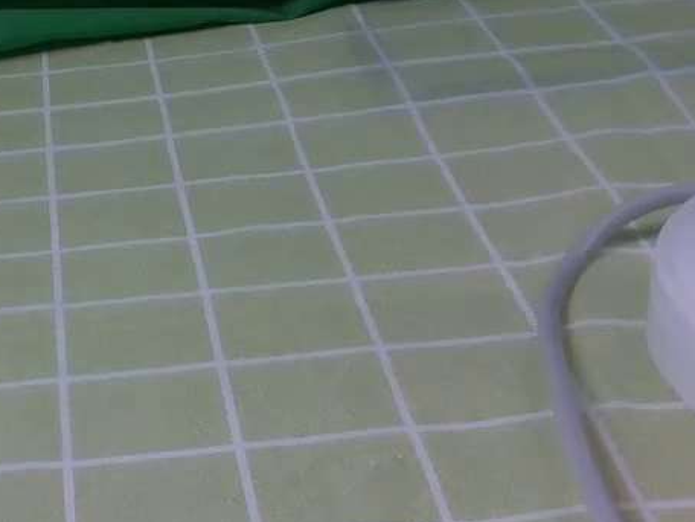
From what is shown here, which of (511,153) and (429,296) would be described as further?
(511,153)

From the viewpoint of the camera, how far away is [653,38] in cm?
59.3

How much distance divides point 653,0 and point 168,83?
21.1cm

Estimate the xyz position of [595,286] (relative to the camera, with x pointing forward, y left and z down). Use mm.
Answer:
(439, -74, 8)

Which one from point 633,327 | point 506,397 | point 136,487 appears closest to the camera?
point 136,487

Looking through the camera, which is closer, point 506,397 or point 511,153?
point 506,397

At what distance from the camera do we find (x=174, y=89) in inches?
22.32

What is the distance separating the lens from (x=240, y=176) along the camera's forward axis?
505 mm

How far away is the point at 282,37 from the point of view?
23.97 inches

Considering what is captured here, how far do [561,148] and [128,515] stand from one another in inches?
9.34

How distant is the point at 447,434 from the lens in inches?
14.91

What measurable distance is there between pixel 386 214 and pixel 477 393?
0.103 m

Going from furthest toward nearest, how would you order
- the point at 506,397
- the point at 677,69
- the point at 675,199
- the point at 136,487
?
the point at 677,69 > the point at 675,199 > the point at 506,397 > the point at 136,487

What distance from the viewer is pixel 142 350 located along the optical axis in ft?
1.348

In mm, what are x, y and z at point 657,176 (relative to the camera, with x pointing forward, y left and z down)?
(498, -103, -28)

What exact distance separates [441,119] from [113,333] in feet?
0.582

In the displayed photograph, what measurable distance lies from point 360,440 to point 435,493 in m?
0.028

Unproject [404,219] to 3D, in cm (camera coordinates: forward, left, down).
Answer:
(47.6, -1.9, -1.4)

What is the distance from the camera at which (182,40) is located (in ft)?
2.000

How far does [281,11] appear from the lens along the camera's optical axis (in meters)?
0.629

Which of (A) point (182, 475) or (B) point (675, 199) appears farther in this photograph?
(B) point (675, 199)

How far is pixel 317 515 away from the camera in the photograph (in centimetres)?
35.0

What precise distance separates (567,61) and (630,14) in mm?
54
